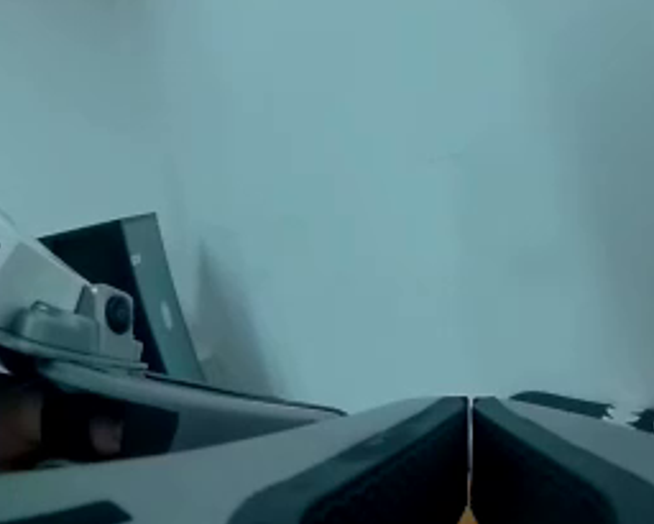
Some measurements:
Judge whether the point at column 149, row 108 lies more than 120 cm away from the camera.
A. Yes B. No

A.

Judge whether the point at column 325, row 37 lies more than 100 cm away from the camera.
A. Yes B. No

B.

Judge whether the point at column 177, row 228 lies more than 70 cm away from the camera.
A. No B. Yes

B.

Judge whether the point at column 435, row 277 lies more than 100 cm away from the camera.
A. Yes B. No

B.

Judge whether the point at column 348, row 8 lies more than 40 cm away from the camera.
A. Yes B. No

A.

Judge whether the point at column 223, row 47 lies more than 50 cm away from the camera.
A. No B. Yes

B.

